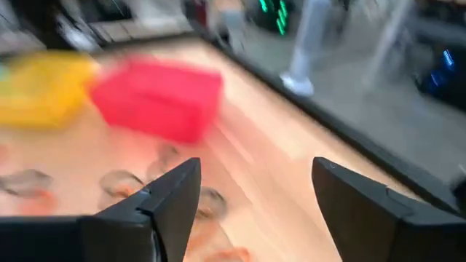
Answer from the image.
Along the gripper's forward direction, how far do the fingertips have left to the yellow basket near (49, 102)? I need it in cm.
around 23.9 cm
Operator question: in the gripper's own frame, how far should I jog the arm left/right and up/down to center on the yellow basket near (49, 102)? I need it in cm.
left 27.9 cm / down 2.4 cm
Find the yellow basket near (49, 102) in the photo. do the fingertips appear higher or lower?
lower
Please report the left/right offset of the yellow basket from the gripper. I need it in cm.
left 27.9 cm
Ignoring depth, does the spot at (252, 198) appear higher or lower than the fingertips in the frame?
lower
